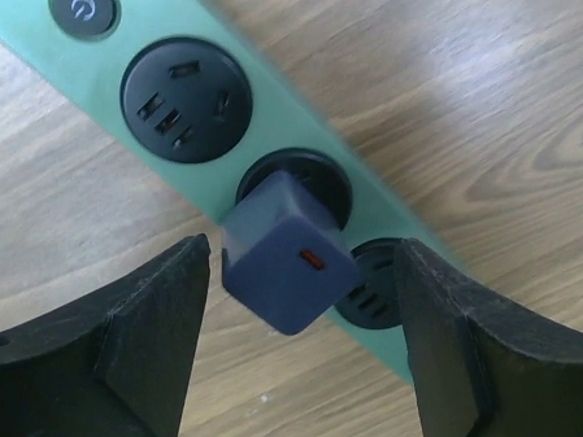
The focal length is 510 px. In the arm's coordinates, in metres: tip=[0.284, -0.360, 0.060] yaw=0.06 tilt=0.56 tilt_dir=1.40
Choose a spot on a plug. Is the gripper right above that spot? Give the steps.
Plug: pixel (286, 261)
Where the gripper would land: (301, 246)
Offset right in the image ≈ -0.007 m
Offset up in the image ≈ 0.006 m (measured in the arm's xy plane; from this camera angle, the point appears below the landing spot)
Image right, in the arm's axes = (cos(yaw), sin(yaw)) = (cos(0.06), sin(0.06)) = (0.998, 0.060)
Image up, in the arm's axes = (-sin(yaw), cos(yaw)) = (-0.060, 0.998)
Move = offset right * image right + offset up * image up = -0.007 * (0.998, 0.060) + 0.006 * (-0.060, 0.998) = (-0.007, 0.006) m
Target = tip + move = (0.284, -0.360) + (-0.007, 0.006) = (0.277, -0.354) m
Length of the move = sqrt((-0.007)^2 + 0.006^2) = 0.009 m
Lined up (within 0.02 m)? 0.009 < 0.02, so yes
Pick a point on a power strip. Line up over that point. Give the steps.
Power strip: pixel (272, 126)
Where the gripper would land: (301, 246)
Offset right in the image ≈ -0.007 m
Offset up in the image ≈ 0.033 m
Image right, in the arm's axes = (cos(yaw), sin(yaw)) = (cos(0.06), sin(0.06)) = (0.998, 0.060)
Image up, in the arm's axes = (-sin(yaw), cos(yaw)) = (-0.060, 0.998)
Move = offset right * image right + offset up * image up = -0.007 * (0.998, 0.060) + 0.033 * (-0.060, 0.998) = (-0.009, 0.033) m
Target = tip + move = (0.284, -0.360) + (-0.009, 0.033) = (0.275, -0.327) m
Length of the move = sqrt((-0.009)^2 + 0.033^2) = 0.034 m
Lined up before the move (within 0.02 m)? 0.034 >= 0.02, so no
